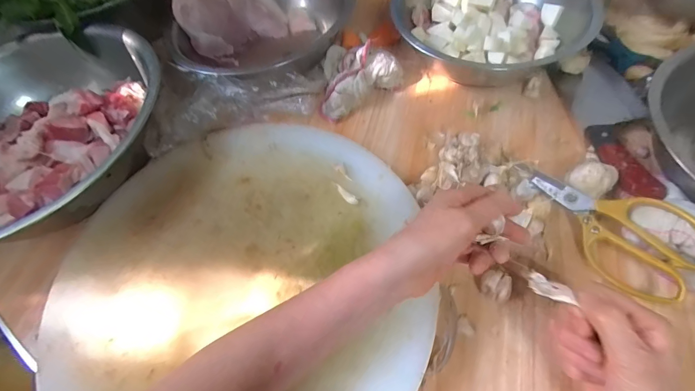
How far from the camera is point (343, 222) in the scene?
0.41 m

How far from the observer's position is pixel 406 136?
19.62 inches

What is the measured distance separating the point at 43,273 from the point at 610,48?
0.81 m

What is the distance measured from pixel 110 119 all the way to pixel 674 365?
0.63 m

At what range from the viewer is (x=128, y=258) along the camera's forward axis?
410mm

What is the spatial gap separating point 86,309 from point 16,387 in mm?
427

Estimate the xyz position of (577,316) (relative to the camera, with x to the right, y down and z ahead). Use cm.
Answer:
(17.6, 9.3, 27.5)

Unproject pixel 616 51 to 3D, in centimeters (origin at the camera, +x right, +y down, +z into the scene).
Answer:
(38.4, -20.6, 51.1)

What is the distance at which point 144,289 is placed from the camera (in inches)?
15.25

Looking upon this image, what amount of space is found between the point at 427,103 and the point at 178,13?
402mm

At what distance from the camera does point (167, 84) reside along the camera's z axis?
0.47 m

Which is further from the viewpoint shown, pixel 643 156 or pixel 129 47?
pixel 129 47

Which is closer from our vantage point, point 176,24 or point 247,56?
point 176,24

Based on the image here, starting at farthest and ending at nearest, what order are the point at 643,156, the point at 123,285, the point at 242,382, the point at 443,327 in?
the point at 643,156 > the point at 123,285 > the point at 443,327 > the point at 242,382

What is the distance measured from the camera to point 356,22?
602mm

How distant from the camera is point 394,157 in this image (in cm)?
48.3

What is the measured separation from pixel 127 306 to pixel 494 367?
0.38m

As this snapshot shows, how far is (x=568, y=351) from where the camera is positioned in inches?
11.32

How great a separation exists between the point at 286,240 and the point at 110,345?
0.663ft

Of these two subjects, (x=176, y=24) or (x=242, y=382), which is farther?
(x=176, y=24)

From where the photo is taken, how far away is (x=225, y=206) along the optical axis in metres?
0.43

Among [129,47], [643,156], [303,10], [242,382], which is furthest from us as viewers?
[303,10]

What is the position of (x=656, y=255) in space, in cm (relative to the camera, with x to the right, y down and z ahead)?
(31.4, 6.0, 36.3)
